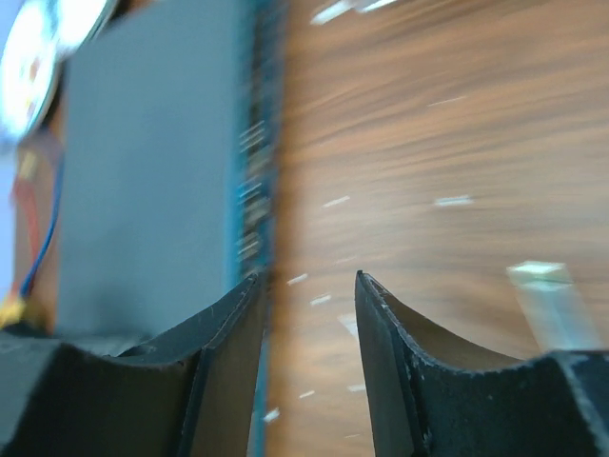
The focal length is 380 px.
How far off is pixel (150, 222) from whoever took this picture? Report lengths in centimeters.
approximately 32.7 centimeters

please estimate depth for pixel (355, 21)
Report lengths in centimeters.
approximately 26.5 centimeters

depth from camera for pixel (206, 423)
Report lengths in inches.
approximately 2.7 inches

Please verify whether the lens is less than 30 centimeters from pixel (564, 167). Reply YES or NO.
YES

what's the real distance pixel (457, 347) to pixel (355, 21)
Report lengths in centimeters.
approximately 25.8 centimeters

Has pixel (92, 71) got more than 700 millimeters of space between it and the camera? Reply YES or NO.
NO

